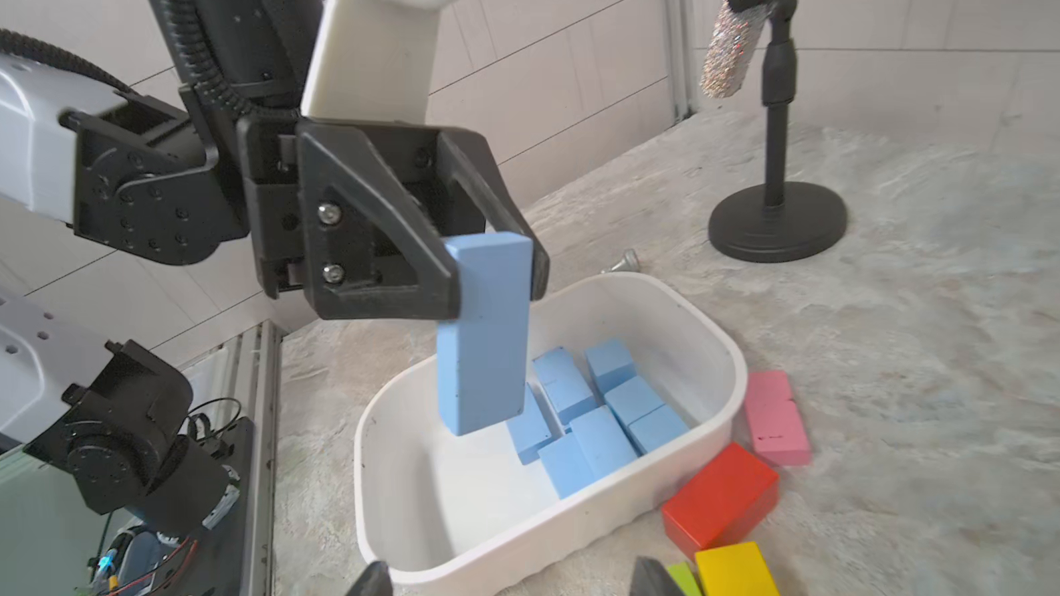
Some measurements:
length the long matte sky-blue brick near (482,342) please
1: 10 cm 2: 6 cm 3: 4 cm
2
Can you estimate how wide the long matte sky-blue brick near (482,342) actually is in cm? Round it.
3 cm
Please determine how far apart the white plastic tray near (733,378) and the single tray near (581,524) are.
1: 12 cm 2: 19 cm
1
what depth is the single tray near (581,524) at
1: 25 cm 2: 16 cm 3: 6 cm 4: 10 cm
1
